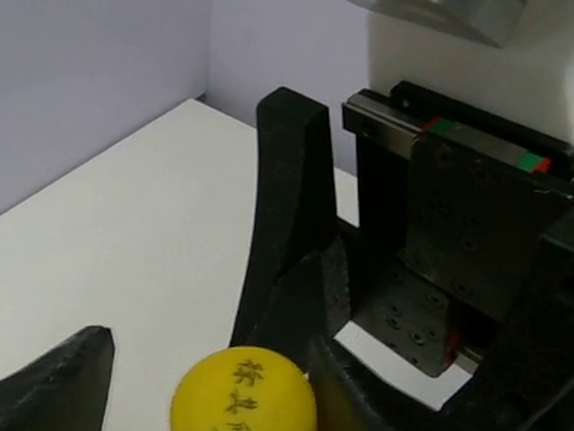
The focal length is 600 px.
Q: Range to the point at (90, 43)?
A: 26.4in
Q: Tell me if the point at (562, 421) is nearer to the camera than 9in. Yes or no?
A: yes
Q: What's farther from the viewpoint: the point at (291, 105) or the point at (564, 14)?
A: the point at (291, 105)
Q: Estimate the real-world distance between the point at (291, 105) and the point at (545, 317).
A: 3.3in
